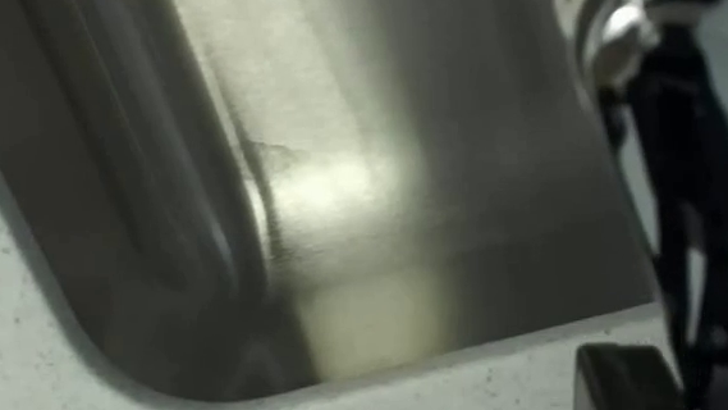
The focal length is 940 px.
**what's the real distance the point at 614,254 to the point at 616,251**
approx. 5 mm

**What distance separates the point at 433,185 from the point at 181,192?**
approx. 109 mm

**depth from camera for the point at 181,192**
approx. 402 mm

